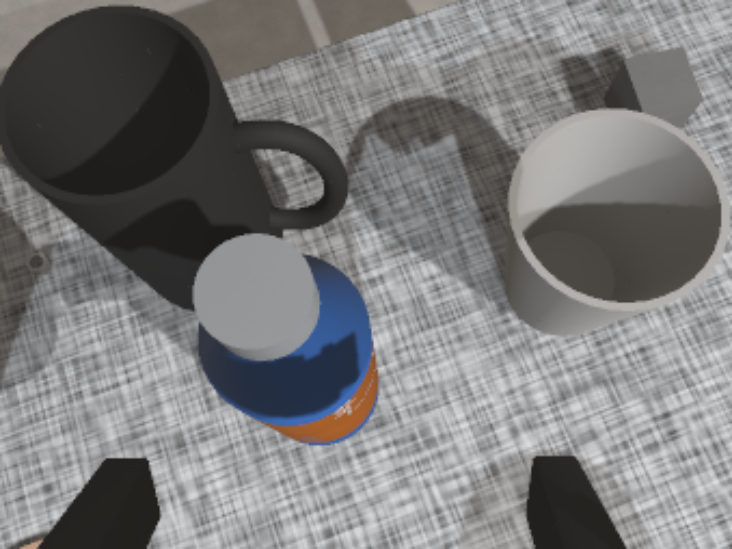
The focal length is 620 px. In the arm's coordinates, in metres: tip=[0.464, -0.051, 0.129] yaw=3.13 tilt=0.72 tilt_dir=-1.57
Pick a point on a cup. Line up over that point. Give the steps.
Cup: pixel (610, 221)
Going straight down, the gripper lands at: (371, 492)
Offset right in the image: about 0.109 m
Offset up in the image: about 0.120 m
Image right, in the arm's axes = (cos(yaw), sin(yaw)) = (cos(3.13), sin(3.13)) = (-1.000, 0.012)
Image up, in the arm's axes = (-sin(yaw), cos(yaw)) = (-0.012, -1.000)
Move = offset right * image right + offset up * image up = 0.109 * (-1.000, 0.012) + 0.120 * (-0.012, -1.000) = (-0.110, -0.119) m
Target = tip + move = (0.464, -0.051) + (-0.110, -0.119) = (0.354, -0.170) m
Length of the move = sqrt((-0.110)^2 + (-0.119)^2) = 0.162 m
Lined up to begin with (within 0.02 m)? 0.162 >= 0.02, so no
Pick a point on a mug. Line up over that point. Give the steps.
Mug: pixel (132, 126)
Going straight down, the gripper lands at: (371, 492)
Offset right in the image: about -0.098 m
Offset up in the image: about 0.148 m
Image right, in the arm's axes = (cos(yaw), sin(yaw)) = (cos(3.13), sin(3.13)) = (-1.000, 0.012)
Image up, in the arm's axes = (-sin(yaw), cos(yaw)) = (-0.012, -1.000)
Move = offset right * image right + offset up * image up = -0.098 * (-1.000, 0.012) + 0.148 * (-0.012, -1.000) = (0.096, -0.149) m
Target = tip + move = (0.464, -0.051) + (0.096, -0.149) = (0.560, -0.200) m
Length of the move = sqrt(0.096^2 + (-0.149)^2) = 0.177 m
Lined up to begin with (within 0.02 m)? 0.177 >= 0.02, so no
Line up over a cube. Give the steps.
Cube: pixel (657, 87)
Going straight down, the gripper lands at: (371, 492)
Offset right in the image: about 0.133 m
Offset up in the image: about 0.184 m
Image right, in the arm's axes = (cos(yaw), sin(yaw)) = (cos(3.13), sin(3.13)) = (-1.000, 0.012)
Image up, in the arm's axes = (-sin(yaw), cos(yaw)) = (-0.012, -1.000)
Move = offset right * image right + offset up * image up = 0.133 * (-1.000, 0.012) + 0.184 * (-0.012, -1.000) = (-0.135, -0.182) m
Target = tip + move = (0.464, -0.051) + (-0.135, -0.182) = (0.329, -0.233) m
Length of the move = sqrt((-0.135)^2 + (-0.182)^2) = 0.227 m
Lined up to begin with (within 0.02 m)? 0.227 >= 0.02, so no
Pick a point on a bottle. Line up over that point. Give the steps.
Bottle: pixel (273, 320)
Going straight down, the gripper lands at: (371, 492)
Offset right in the image: about -0.018 m
Offset up in the image: about 0.041 m
Image right, in the arm's axes = (cos(yaw), sin(yaw)) = (cos(3.13), sin(3.13)) = (-1.000, 0.012)
Image up, in the arm's axes = (-sin(yaw), cos(yaw)) = (-0.012, -1.000)
Move = offset right * image right + offset up * image up = -0.018 * (-1.000, 0.012) + 0.041 * (-0.012, -1.000) = (0.018, -0.041) m
Target = tip + move = (0.464, -0.051) + (0.018, -0.041) = (0.482, -0.092) m
Length of the move = sqrt(0.018^2 + (-0.041)^2) = 0.045 m
Lined up to begin with (within 0.02 m)? 0.045 >= 0.02, so no
